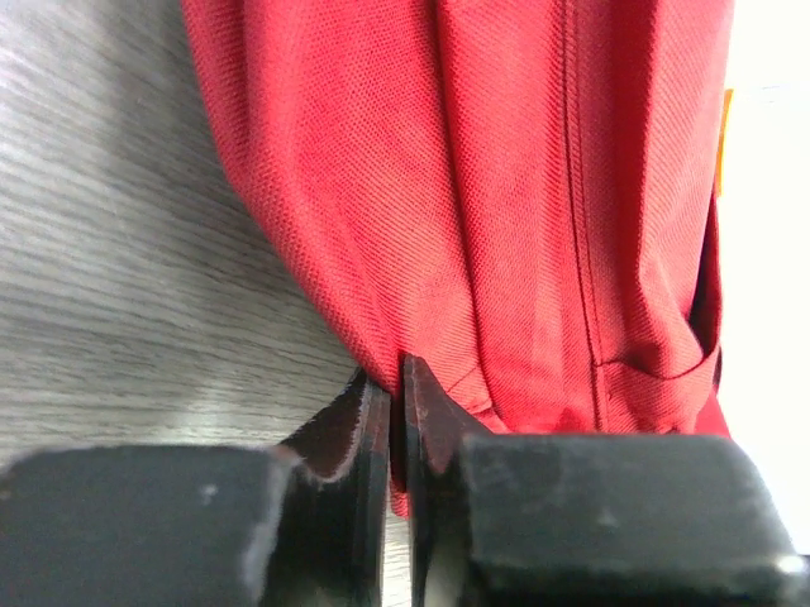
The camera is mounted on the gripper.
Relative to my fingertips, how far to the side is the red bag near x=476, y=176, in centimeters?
2.2 centimeters right
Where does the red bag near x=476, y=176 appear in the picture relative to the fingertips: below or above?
above
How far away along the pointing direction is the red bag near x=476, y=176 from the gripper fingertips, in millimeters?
30 millimeters
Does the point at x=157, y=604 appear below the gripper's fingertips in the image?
yes
